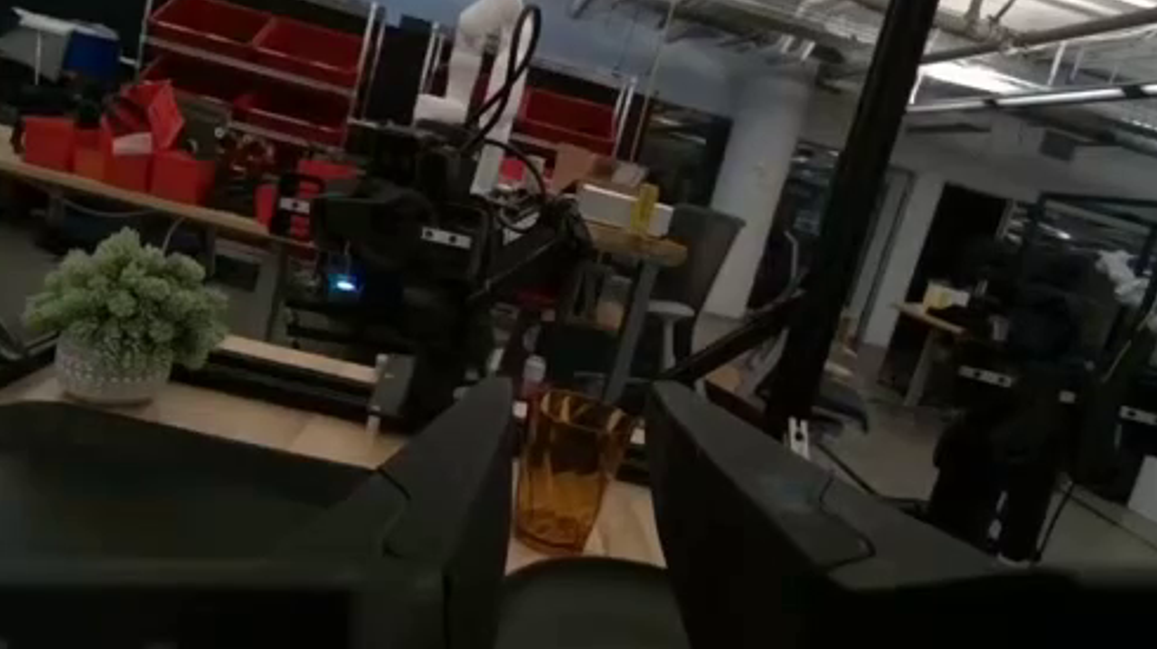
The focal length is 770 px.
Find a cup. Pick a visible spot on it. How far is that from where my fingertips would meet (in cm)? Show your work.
Where the fingertips would meet: pixel (593, 424), depth ≈ 11.0 cm
Cup: pixel (577, 437), depth ≈ 60.7 cm
Forward = object depth - fingertip depth = 60.7 - 11.0 = 49.7 cm
Right of the fingertips ≈ 3.3 cm
Down from the fingertips ≈ 9.8 cm
Total distance = sqrt(forward^2 + right^2 + down^2) = sqrt(49.7^2 + 3.3^2 + 9.8^2) = 50.8 cm
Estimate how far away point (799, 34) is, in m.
4.842
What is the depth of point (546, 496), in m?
0.612
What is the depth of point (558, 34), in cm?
488.4
